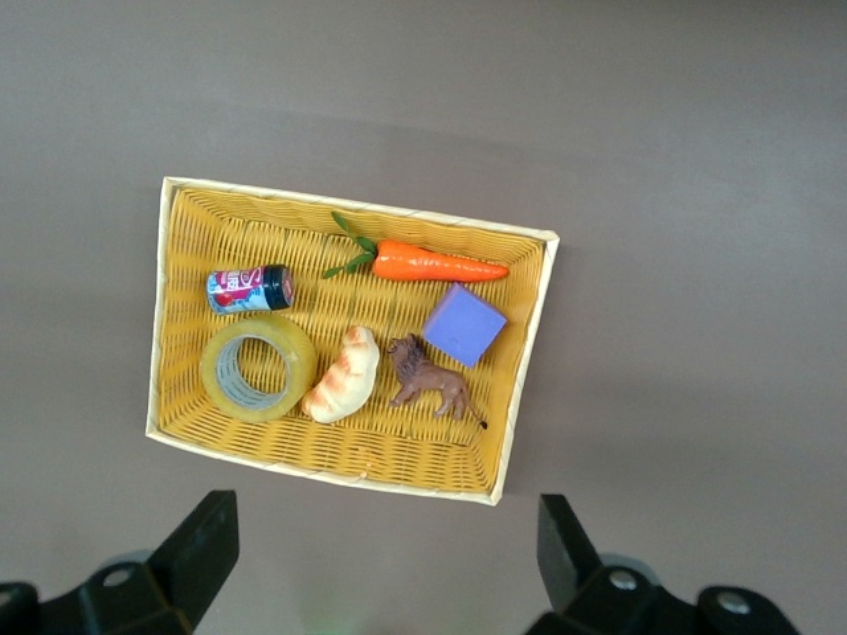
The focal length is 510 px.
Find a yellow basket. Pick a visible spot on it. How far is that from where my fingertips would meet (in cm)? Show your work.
Where the fingertips would meet: pixel (393, 505), depth ≈ 16.4 cm
Yellow basket: pixel (216, 225), depth ≈ 55.7 cm
Ahead = object depth − fingertip depth = 55.7 − 16.4 = 39.3 cm
Right of the fingertips ≈ -21.9 cm
Down from the fingertips ≈ -16.2 cm
Total distance = √(ahead² + right² + down²) = √(39.3² + (-21.9)² + (-16.2)²) = 47.8 cm
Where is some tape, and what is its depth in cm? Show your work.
Position in the image: (233, 396)
Edges: (218, 406), (298, 326)
Apparent span = √((298 − 218)² + (406 − 326)²) = 113 px
True span ≈ 11.9 cm
Distance from the camera = focal length × true span / apparent span = 510 × 11.9 / 113 = 53.7 cm
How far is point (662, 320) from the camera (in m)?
0.564
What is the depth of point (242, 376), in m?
0.591
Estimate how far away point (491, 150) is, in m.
0.544
